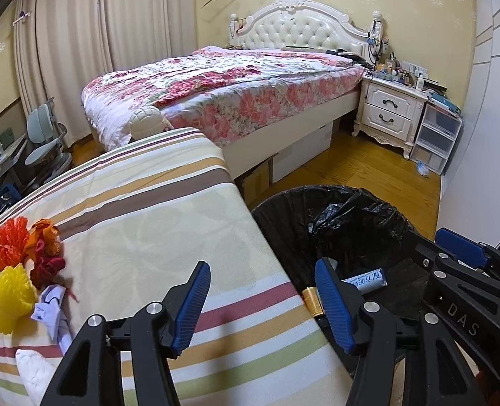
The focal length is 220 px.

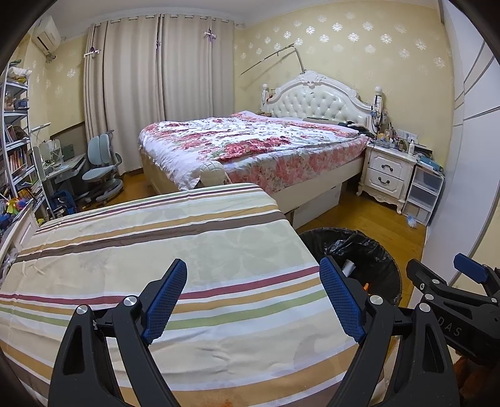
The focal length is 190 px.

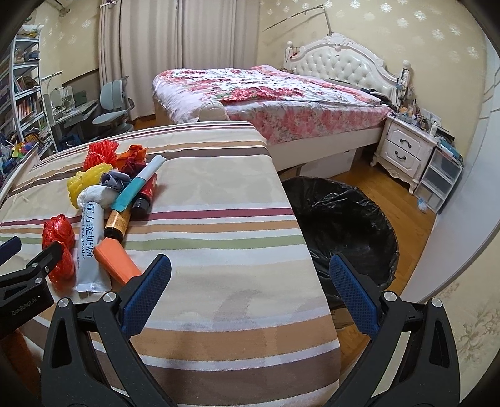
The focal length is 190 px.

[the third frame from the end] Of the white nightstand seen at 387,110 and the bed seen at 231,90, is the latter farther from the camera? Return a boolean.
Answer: false
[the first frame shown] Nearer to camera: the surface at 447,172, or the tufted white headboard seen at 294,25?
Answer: The surface at 447,172 is closer to the camera.
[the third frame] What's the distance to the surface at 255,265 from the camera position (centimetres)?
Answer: 16.4 cm from the camera.
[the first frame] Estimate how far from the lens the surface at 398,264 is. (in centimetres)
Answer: Approximately 25.7 cm.
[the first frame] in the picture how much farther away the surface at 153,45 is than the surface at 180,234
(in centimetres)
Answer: 188.8 cm more distance.
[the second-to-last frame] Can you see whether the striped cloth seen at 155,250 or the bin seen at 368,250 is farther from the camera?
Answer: Looks like the bin.
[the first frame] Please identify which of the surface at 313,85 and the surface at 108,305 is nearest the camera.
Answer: It's the surface at 108,305.
